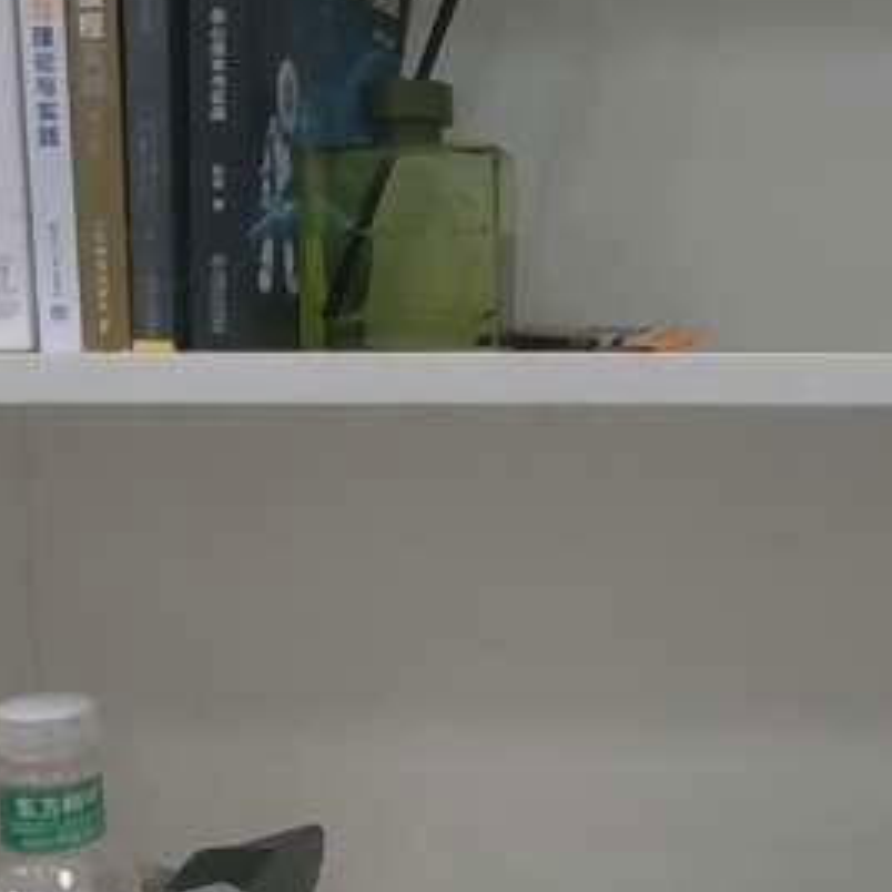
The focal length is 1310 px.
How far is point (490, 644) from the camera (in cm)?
73.2
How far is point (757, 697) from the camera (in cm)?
72.8
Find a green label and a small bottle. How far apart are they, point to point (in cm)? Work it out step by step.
Green label: pixel (38, 817), depth ≈ 52.8 cm
Small bottle: pixel (407, 218), depth ≈ 57.4 cm
Gap in the image plane ≈ 29.2 cm
Depth gap = 57.4 − 52.8 = 4.6 cm
Straight-line distance = √(gap in the image plane² + depth gap²) = √(29.2² + 4.6²) = 29.6 cm
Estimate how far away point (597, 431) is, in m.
0.710
